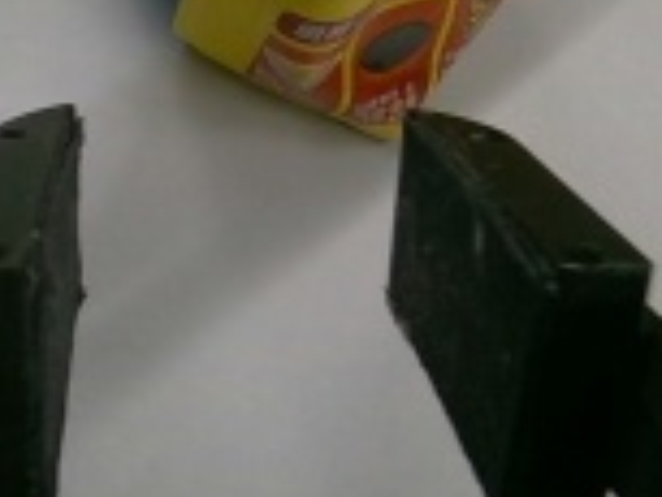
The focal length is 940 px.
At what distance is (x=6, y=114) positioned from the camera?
15.5 centimetres

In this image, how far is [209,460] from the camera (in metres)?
0.149

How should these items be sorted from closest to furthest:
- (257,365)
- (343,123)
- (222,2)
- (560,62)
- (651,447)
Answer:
(651,447) → (222,2) → (257,365) → (343,123) → (560,62)

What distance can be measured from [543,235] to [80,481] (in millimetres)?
88

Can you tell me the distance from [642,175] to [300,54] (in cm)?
9.1

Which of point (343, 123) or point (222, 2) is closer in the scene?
point (222, 2)

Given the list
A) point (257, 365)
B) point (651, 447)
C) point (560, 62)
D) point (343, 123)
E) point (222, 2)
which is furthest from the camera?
point (560, 62)

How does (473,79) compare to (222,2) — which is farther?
(473,79)

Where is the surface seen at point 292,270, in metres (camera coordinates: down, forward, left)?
(0.004, 0.165, 0.007)

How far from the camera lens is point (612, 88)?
0.682ft

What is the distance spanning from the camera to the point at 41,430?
0.076m

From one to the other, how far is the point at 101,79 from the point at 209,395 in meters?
0.059

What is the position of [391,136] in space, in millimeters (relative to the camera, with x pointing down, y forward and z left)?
(-21, 176, -10)

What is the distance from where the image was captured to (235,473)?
0.491 ft

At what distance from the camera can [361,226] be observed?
173 mm

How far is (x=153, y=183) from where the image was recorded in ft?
0.529

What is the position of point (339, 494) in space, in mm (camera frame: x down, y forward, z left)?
(39, 155, 0)

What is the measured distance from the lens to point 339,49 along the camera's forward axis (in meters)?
0.145

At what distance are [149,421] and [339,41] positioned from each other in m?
0.065

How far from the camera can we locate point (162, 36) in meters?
0.172

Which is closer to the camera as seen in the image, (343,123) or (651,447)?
(651,447)

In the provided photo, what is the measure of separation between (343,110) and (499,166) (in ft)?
0.228
